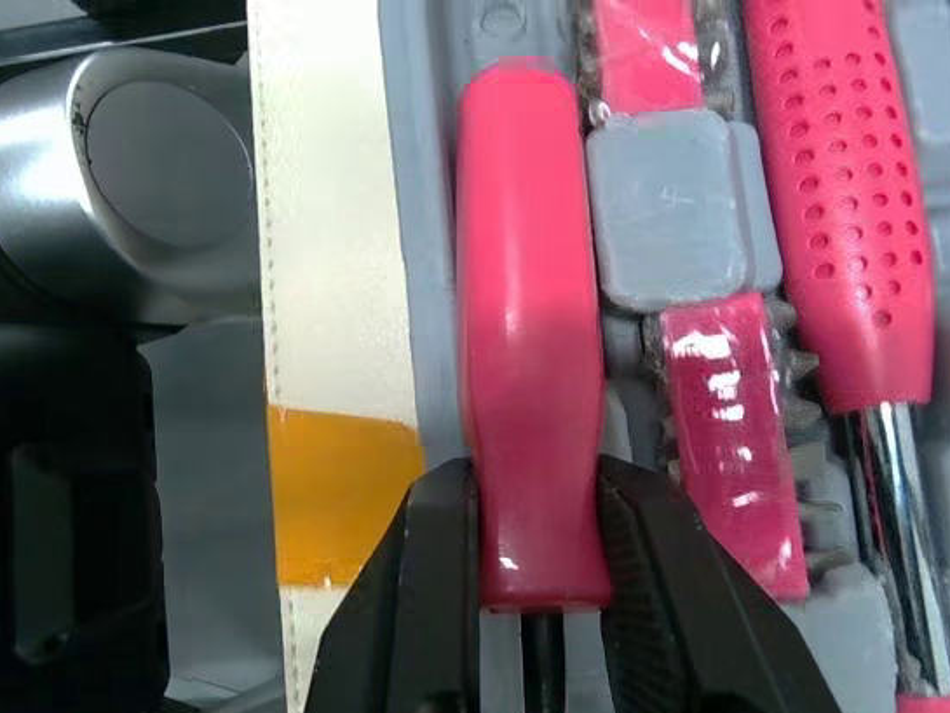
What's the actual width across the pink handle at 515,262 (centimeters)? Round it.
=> 2 cm
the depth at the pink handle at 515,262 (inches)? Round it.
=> 4 in
